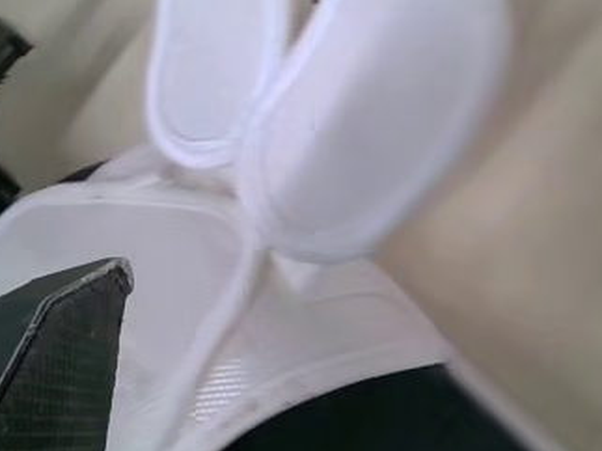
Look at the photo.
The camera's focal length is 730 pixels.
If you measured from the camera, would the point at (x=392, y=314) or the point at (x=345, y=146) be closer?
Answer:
point at (x=345, y=146)
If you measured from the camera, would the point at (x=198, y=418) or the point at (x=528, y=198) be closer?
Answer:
point at (x=198, y=418)
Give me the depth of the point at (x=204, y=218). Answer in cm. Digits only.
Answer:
17.7
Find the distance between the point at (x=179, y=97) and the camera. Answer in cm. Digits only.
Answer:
18.1
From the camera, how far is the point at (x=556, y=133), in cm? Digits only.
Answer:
19.1
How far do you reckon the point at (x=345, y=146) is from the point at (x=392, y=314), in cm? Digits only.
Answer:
4.8
